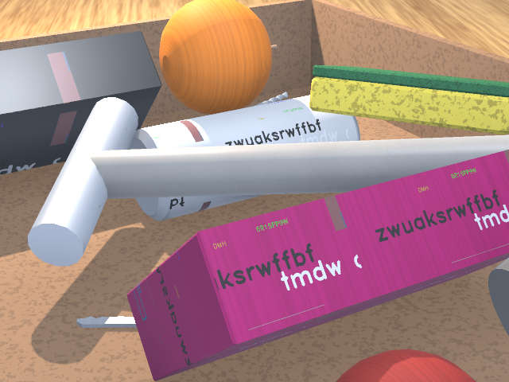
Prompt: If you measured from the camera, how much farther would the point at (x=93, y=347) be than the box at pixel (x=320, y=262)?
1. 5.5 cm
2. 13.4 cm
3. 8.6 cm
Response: 3. 8.6 cm

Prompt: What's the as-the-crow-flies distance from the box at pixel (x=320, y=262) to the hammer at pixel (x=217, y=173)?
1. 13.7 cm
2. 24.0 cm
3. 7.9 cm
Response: 1. 13.7 cm

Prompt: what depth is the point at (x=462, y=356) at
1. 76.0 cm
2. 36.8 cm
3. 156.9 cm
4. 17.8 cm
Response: 2. 36.8 cm

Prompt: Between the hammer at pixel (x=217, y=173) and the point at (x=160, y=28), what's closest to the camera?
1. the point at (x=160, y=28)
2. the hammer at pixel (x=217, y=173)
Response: 2. the hammer at pixel (x=217, y=173)

